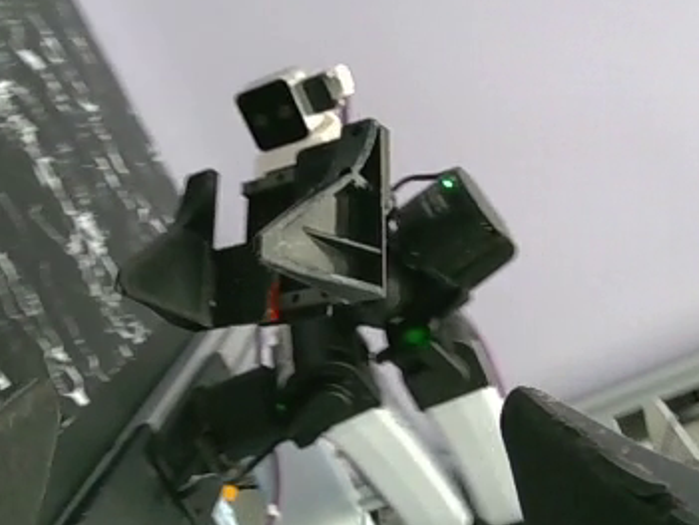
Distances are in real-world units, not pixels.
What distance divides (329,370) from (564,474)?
42.3 cm

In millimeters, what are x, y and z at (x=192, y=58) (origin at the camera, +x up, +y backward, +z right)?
(218, -827, -169)

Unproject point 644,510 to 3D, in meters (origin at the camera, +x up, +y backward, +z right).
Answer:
(-0.029, -0.093, 0.035)

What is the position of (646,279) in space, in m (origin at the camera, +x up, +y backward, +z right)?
(-0.019, -0.869, 0.321)

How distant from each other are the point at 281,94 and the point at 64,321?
0.200 meters

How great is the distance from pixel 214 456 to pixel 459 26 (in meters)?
0.504

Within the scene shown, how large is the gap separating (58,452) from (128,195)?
0.312m

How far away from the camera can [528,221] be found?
2.796 ft

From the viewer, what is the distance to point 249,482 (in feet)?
2.097

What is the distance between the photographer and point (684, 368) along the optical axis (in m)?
0.878

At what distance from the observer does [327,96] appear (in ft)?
1.595

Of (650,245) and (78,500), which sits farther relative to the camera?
(650,245)

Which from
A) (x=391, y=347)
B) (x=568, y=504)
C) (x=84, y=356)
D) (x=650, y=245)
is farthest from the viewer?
(x=650, y=245)

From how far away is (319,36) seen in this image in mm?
819

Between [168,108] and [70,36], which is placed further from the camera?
[168,108]

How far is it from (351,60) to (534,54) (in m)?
0.186

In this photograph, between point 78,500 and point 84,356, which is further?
point 84,356

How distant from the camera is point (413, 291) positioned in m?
0.522

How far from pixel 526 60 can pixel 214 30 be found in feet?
1.068

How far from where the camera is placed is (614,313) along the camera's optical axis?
2.891 feet

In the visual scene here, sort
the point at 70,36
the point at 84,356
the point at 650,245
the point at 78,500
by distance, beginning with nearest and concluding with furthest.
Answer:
the point at 78,500 → the point at 84,356 → the point at 70,36 → the point at 650,245

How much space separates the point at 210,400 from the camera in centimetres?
57.3

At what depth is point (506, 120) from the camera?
2.729 feet
